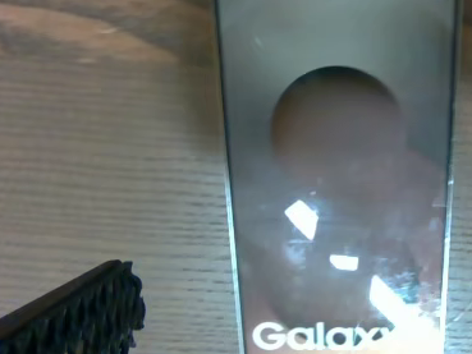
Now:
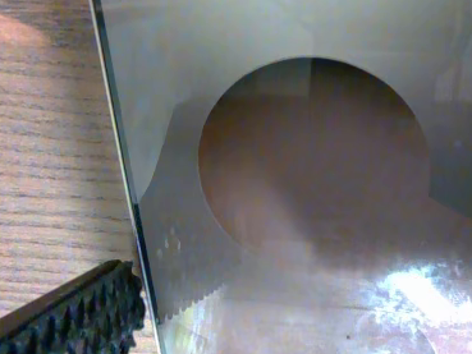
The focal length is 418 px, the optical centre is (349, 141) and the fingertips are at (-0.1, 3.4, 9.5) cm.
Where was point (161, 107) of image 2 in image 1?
[251, 97]
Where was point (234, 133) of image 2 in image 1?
[292, 111]
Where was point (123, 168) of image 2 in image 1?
[224, 136]
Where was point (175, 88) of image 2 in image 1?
[259, 85]
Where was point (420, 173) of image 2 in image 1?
[400, 133]
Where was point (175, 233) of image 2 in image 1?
[249, 178]
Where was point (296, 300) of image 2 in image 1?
[325, 218]
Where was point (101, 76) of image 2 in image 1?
[215, 80]
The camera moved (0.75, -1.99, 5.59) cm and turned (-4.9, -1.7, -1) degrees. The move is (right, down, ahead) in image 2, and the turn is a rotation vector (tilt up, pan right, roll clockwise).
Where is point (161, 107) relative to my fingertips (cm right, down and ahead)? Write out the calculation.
Match in image 1: (251, 97)
Lens distortion: small
Corrected for the turn = (251, 97) rotated by (4.9, 1.7, 1) degrees = (264, 59)
Parallax in x = 264 - 161 = 103 px
Pixels from centre = 264 - 349 = -85 px
Depth = (focal length · move right - pixels from centre · move ahead) / parallax = (418 · 0.75 - (-85) · 5.59) / 103 = (313.5 - (-475.15)) / 103 = 788.65 / 103 = 7.7 cm
Right of the camera = (x - centre x) · depth / focal length = (161 - 349) · 7.7 / 418 = -3.5 cm
Down from the camera = (y - centre y) · depth / focal length = (107 - 141) · 7.7 / 418 = -0.6 cm
Offset = (right, down, depth) - fingertips = (-3.5, -0.6, 7.7) - (-0.1, 3.4, 9.5) = (-3.4, -4.0, -1.8) cm
Would the fingertips close on that exact spot? no
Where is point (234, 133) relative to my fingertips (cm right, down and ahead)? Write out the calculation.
Match in image 1: (292, 111)
Lens distortion: small
Corrected for the turn = (292, 111) rotated by (4.9, 1.7, 1) degrees = (305, 74)
Parallax in x = 305 - 234 = 71 px
Pixels from centre = 305 - 349 = -44 px
Depth = (focal length · move right - pixels from centre · move ahead) / parallax = (418 · 0.75 - (-44) · 5.59) / 71 = (313.5 - (-245.96)) / 71 = 559.46 / 71 = 7.9 cm
Right of the camera = (x - centre x) · depth / focal length = (234 - 349) · 7.9 / 418 = -2.2 cm
Down from the camera = (y - centre y) · depth / focal length = (133 - 141) · 7.9 / 418 = -0.2 cm
Offset = (right, down, depth) - fingertips = (-2.2, -0.2, 7.9) - (-0.1, 3.4, 9.5) = (-2.1, -3.6, -1.6) cm
Would the fingertips close on that exact spot? no
